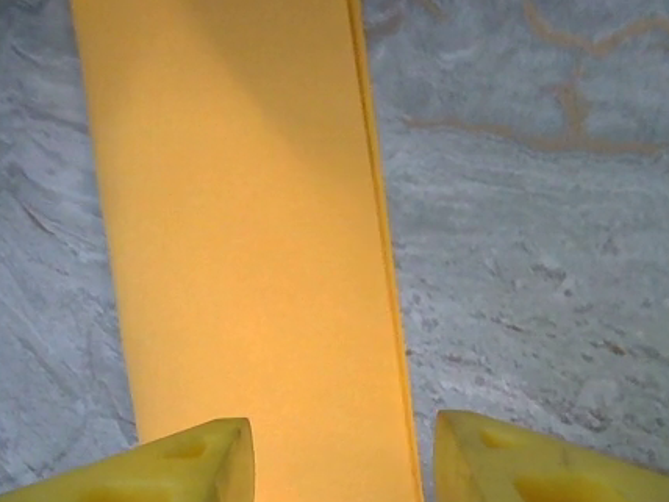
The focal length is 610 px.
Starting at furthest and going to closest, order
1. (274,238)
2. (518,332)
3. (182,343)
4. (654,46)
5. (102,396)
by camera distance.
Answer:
(102,396) > (182,343) > (274,238) > (518,332) > (654,46)

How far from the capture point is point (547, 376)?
0.335ft

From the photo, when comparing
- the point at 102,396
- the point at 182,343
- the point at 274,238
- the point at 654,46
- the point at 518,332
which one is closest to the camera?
the point at 654,46

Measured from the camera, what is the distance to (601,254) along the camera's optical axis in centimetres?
9.2

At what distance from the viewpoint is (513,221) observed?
0.329ft

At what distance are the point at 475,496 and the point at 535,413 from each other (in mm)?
39

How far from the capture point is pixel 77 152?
0.617 ft

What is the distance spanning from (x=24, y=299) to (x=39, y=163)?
0.060 m

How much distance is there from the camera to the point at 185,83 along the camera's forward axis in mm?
147

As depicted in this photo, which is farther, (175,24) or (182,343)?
(182,343)

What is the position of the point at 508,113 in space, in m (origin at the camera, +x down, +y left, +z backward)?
(-0.022, -0.028, -0.097)

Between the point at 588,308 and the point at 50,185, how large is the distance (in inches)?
6.93

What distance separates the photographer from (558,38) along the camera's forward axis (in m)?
0.089

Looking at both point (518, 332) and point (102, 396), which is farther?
point (102, 396)

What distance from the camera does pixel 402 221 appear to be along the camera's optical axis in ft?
0.376

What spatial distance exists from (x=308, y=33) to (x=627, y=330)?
0.079 meters

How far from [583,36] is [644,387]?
0.053m

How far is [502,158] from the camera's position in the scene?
0.325 ft

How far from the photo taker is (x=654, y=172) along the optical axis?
8.5cm

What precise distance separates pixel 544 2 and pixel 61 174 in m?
0.163

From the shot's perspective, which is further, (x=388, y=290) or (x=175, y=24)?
(x=175, y=24)

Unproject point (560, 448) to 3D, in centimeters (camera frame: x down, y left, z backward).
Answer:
(2.5, -2.9, -7.9)

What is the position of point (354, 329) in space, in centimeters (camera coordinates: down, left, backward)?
(1.6, -0.4, -12.8)
